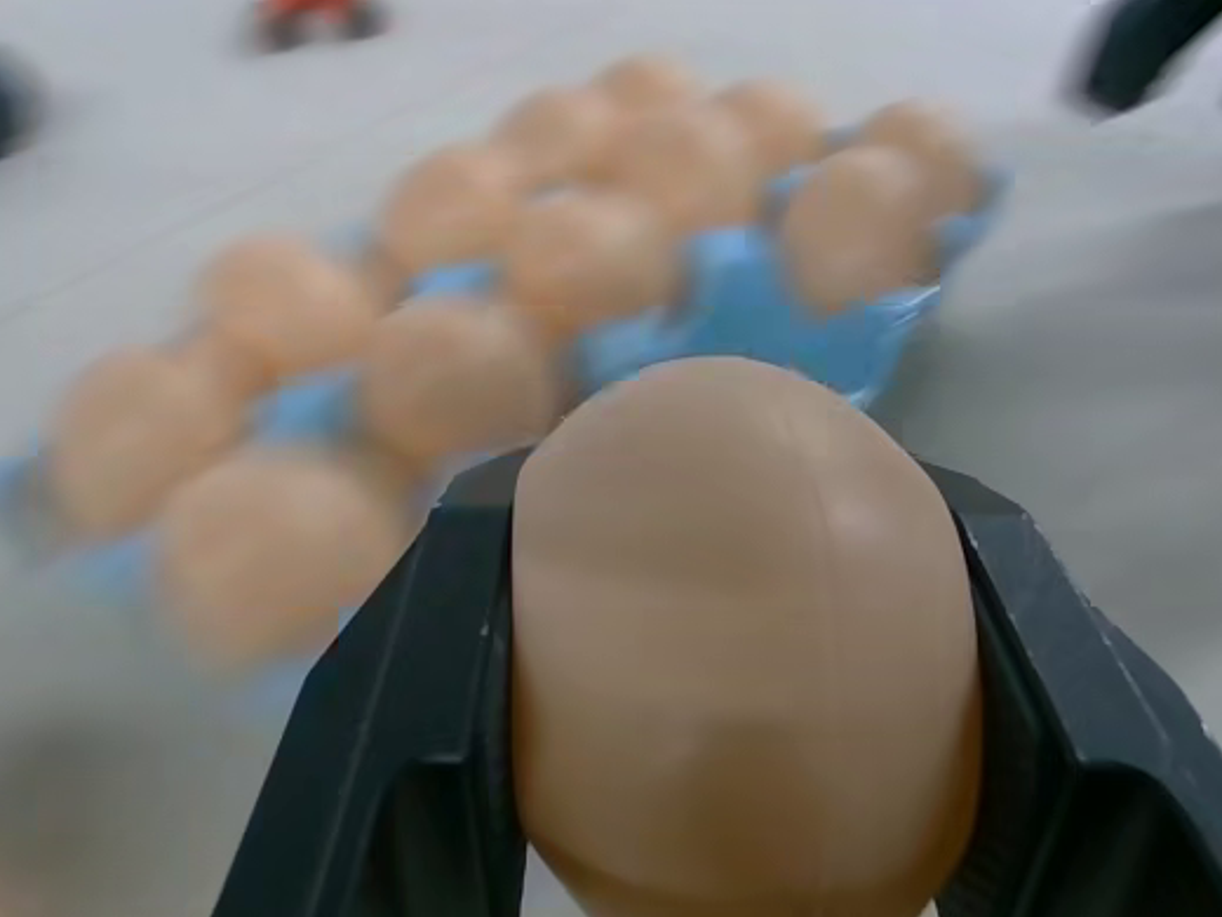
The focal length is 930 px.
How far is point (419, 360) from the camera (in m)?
0.177
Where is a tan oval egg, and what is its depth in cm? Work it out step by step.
Position in the image: (739, 652)
Edges: (513, 671), (978, 671)
Apparent span = 978 − 513 = 465 px
True span ≈ 3.3 cm
Distance = focal length × true span ÷ apparent span = 930 × 3.3 ÷ 465 = 6.6 cm
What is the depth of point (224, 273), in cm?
21.3
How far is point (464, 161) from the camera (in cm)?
24.1
